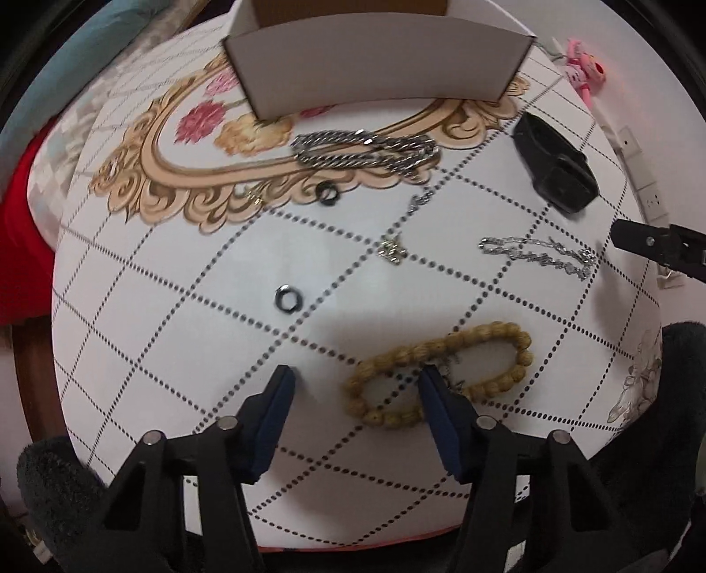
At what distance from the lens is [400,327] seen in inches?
4.81

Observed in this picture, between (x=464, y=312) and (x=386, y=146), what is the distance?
3.86 inches

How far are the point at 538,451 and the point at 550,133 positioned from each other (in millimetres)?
180

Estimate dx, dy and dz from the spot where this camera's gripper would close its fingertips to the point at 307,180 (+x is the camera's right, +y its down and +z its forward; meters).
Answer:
(-0.025, -0.097, 0.000)

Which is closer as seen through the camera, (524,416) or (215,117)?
(524,416)

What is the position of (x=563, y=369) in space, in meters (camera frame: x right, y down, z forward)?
(0.120, 0.041, 0.119)

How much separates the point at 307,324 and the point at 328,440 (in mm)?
57

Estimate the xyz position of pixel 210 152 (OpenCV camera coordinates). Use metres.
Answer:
(-0.091, -0.092, 0.134)

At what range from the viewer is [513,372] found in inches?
4.54

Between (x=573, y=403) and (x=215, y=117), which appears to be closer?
(x=573, y=403)

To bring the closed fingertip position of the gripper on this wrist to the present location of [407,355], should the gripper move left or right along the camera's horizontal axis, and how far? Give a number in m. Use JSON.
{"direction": "right", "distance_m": 0.023}

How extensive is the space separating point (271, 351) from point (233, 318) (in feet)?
0.083

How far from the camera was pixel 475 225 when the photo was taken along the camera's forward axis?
12.8cm

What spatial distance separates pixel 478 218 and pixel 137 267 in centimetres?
20.1

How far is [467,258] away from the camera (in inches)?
4.95

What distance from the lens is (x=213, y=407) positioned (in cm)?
11.8

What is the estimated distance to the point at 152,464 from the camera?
0.050 meters

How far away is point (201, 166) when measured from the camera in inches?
5.24

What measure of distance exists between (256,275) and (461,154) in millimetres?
132

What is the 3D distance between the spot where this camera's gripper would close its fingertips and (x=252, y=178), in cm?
11.7

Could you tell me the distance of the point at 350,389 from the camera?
11.4 centimetres

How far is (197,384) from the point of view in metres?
0.119

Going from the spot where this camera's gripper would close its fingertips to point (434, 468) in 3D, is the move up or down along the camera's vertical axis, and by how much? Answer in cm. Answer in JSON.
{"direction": "down", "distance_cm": 5.1}

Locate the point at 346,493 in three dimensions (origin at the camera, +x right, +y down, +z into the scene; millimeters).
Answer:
(-5, 99, 113)
